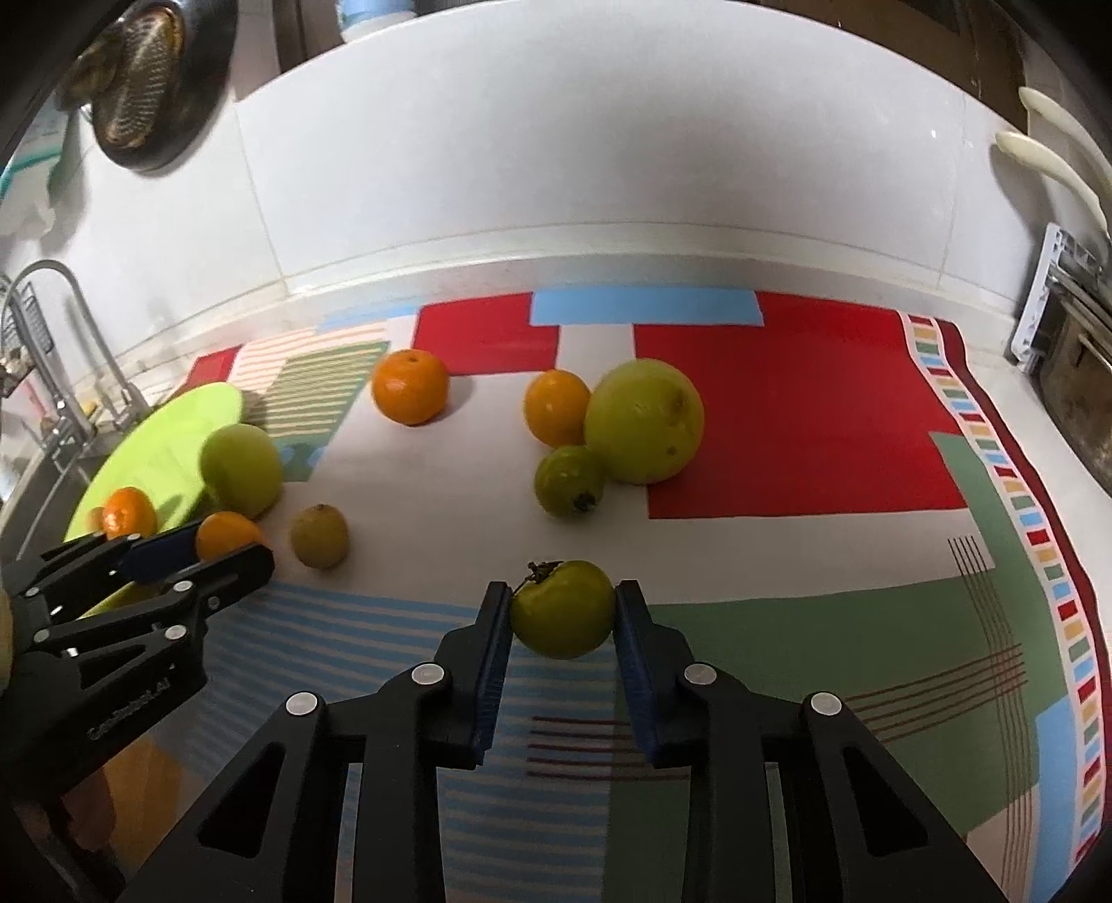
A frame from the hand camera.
Question: need width of the green tomato near [569, 481]
Answer: 2.6 centimetres wide.

Question: Can I get the width of the green apple near [643, 424]?
Answer: Looks like 4.4 centimetres.

Question: I want to know how far the small tan fruit near [318, 531] is from the camera.
Answer: Somewhere near 15.0 centimetres.

Question: Estimate depth: the green tomato near [569, 481].
Answer: 15.6 centimetres.

